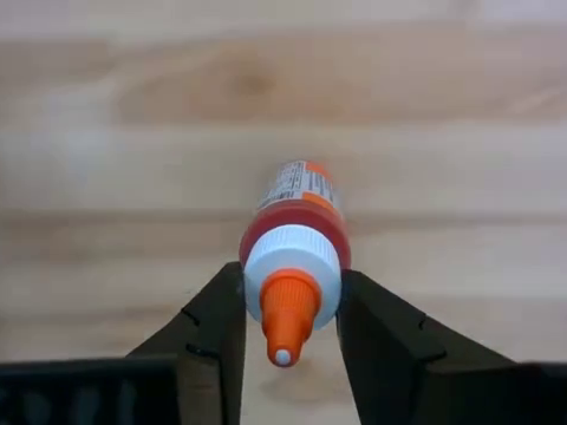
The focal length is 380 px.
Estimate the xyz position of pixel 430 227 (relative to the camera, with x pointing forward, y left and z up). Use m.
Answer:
(0.202, -0.076, -0.008)

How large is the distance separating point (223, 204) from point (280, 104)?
0.059 m

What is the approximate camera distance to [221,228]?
20.7cm

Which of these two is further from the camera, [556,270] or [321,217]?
[556,270]

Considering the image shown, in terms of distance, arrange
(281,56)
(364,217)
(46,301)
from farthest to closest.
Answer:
(46,301) → (364,217) → (281,56)

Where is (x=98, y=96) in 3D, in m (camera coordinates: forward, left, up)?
(0.186, 0.093, 0.058)

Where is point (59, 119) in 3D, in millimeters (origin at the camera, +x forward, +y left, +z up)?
(190, 116, 48)

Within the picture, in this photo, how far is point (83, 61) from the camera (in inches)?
7.13

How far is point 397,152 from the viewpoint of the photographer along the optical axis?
190mm

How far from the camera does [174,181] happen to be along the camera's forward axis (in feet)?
0.653

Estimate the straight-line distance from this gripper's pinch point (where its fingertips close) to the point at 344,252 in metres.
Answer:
0.016

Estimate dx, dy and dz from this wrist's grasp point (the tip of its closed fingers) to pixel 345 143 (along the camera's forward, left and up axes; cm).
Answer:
(8.0, -2.7, 5.4)

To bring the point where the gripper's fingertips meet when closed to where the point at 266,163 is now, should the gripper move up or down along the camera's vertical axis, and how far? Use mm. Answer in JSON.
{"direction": "up", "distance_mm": 45}

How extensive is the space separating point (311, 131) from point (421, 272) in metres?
0.096

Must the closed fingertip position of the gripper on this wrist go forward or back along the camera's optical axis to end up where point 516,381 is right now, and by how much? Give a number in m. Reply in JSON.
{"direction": "back", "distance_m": 0.065}

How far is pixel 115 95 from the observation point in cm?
18.6

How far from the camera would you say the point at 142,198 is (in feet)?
0.665

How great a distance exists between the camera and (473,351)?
64mm

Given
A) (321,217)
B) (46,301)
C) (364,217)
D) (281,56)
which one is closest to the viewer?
(321,217)

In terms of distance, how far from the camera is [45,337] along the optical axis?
236 millimetres

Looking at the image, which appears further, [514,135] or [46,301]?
[46,301]

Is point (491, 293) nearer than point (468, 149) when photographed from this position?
No

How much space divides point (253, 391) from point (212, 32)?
0.209 meters

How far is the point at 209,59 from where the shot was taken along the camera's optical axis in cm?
17.9

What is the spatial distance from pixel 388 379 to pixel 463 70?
15.3 centimetres

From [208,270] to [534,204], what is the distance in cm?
17.2

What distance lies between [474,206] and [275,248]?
5.55 inches
